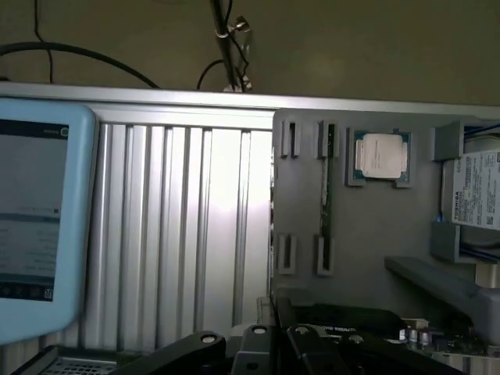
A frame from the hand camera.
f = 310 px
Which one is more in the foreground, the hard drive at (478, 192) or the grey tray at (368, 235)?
the hard drive
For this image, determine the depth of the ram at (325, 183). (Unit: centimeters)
30.0 cm
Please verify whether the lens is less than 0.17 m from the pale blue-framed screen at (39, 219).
no
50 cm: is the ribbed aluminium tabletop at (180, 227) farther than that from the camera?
no
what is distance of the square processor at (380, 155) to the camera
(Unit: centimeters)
29.3 cm
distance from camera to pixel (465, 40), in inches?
46.3 in
